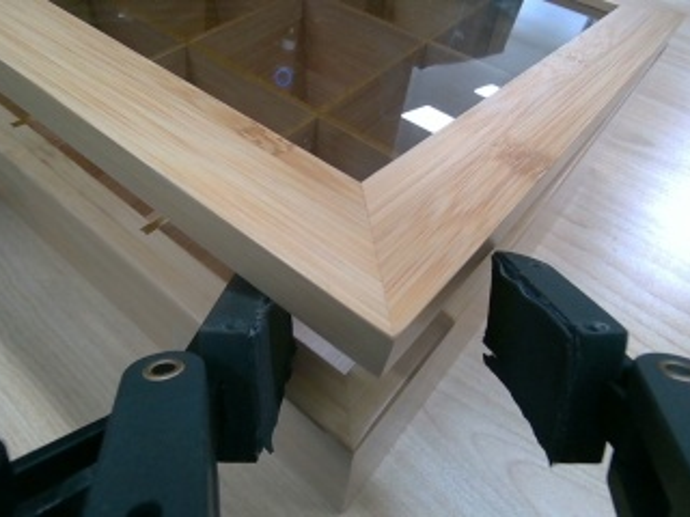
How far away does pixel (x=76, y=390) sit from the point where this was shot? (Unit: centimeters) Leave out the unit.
17.8
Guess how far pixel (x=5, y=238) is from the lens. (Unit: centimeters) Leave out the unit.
22.0
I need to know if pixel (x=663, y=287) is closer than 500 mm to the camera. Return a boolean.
True
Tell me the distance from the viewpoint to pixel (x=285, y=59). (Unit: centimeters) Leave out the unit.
23.4
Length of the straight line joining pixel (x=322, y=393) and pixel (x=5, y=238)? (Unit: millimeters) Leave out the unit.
208
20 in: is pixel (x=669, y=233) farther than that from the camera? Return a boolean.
False
